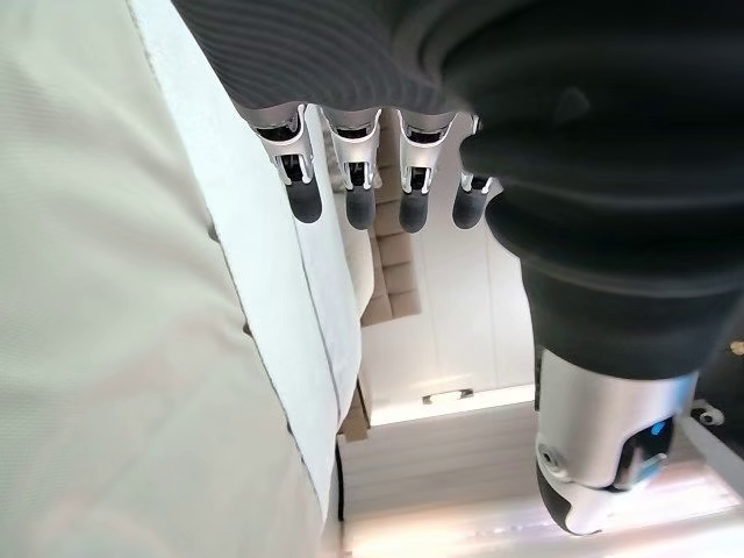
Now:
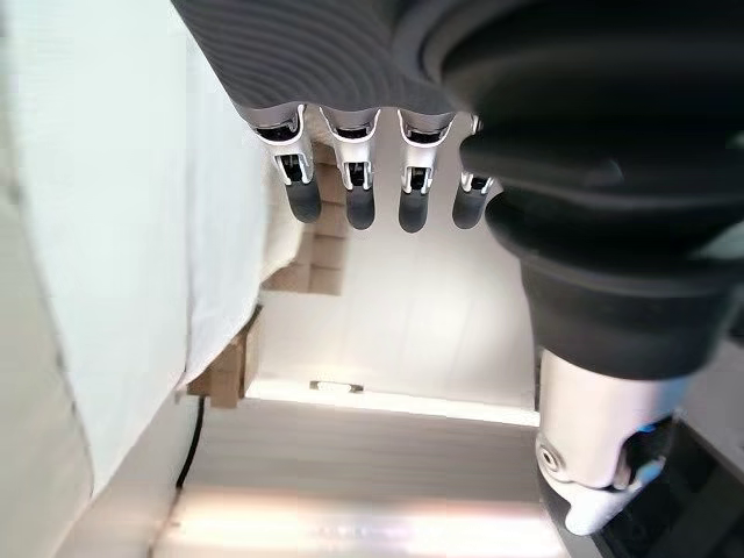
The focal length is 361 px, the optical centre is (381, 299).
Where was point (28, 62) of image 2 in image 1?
[232, 244]
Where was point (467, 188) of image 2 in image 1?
on the gripper
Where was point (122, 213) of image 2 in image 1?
[286, 313]
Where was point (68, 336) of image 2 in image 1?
[287, 410]
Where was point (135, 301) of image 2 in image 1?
[306, 372]
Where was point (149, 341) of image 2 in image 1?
[319, 398]
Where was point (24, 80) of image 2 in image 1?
[234, 256]
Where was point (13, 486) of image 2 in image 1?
[290, 524]
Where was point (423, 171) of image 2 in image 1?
on the gripper
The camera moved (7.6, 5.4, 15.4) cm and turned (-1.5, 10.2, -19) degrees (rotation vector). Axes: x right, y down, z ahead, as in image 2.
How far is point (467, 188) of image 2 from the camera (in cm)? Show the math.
Match in image 1: it moves with the camera, so can't triangulate
Depth: about 14.6 cm
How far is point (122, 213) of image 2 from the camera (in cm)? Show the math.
Match in image 1: (286, 313)
Lens distortion: small
With the camera's turn undone = (286, 313) rotated by (1.5, -10.2, 19) degrees = (217, 259)
Parallax in x = 217 - 122 = 95 px
Pixels from centre = 217 - 381 = -164 px
Depth = (focal length * move right - pixels from centre * move ahead) / parallax = (361 * 7.6 - (-164) * 15.4) / 95 = (2743.6 - (-2525.6)) / 95 = 5269.2 / 95 = 55.5 cm
